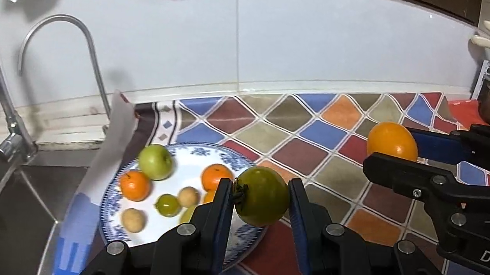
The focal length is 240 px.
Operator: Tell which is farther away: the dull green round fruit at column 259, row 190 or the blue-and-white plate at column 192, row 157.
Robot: the blue-and-white plate
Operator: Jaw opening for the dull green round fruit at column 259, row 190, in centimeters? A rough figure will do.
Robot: 3 centimeters
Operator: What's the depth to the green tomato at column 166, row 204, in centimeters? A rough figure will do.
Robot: 25 centimeters
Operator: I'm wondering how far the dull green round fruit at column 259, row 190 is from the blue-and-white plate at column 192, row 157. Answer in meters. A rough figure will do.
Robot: 0.26 meters
